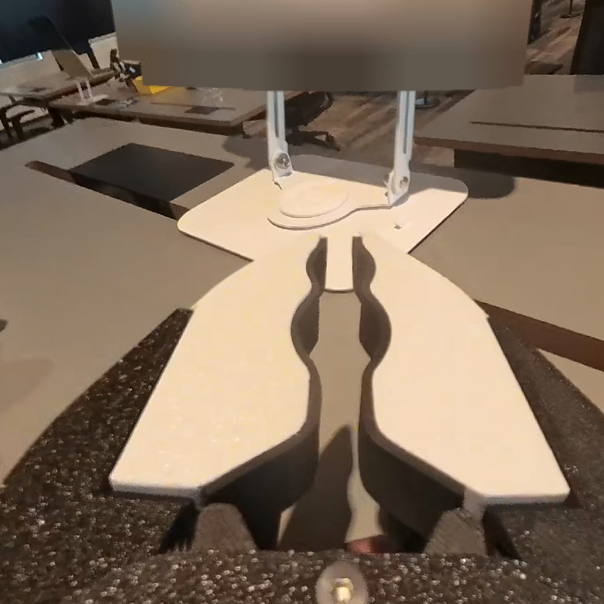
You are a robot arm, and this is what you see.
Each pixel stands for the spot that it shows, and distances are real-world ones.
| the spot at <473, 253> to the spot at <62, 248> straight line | 37.2 cm. |
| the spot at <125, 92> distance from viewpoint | 359.1 cm. |
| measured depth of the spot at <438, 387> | 7.6 cm. |
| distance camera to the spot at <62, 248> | 45.4 cm. |
